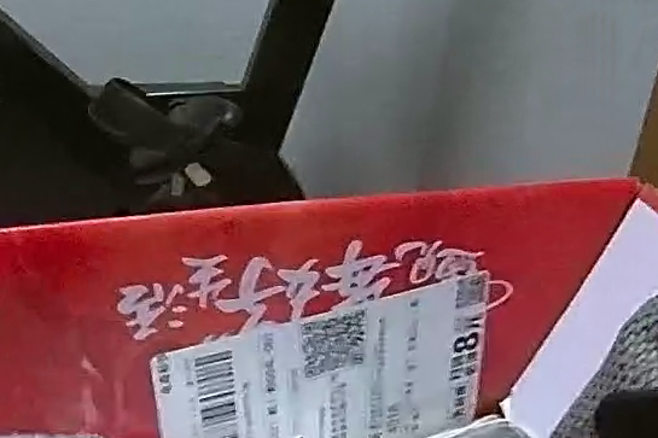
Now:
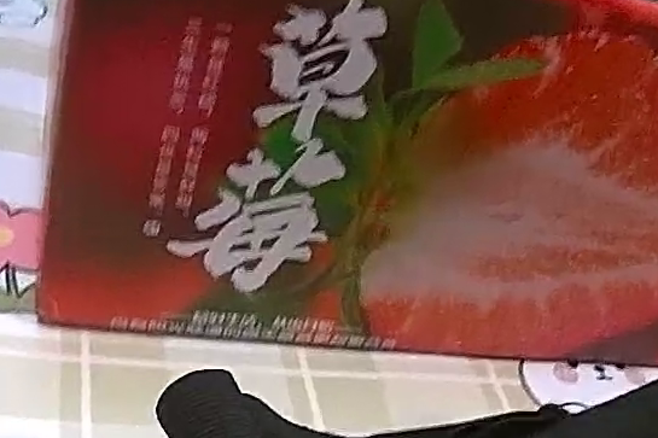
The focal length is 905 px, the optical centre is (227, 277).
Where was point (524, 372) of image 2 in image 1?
out of view
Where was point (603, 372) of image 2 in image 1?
out of view
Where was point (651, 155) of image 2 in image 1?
out of view
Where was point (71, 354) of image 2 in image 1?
out of view
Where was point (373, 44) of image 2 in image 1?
out of view
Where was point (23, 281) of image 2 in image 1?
out of view
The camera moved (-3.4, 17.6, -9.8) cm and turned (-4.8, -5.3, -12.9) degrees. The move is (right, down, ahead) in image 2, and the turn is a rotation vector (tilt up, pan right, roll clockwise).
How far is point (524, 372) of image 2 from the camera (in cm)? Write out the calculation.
Match in image 1: out of view, so can't triangulate
Depth: about 28.9 cm
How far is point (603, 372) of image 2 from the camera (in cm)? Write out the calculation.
Match in image 1: out of view, so can't triangulate
Depth: about 29.8 cm
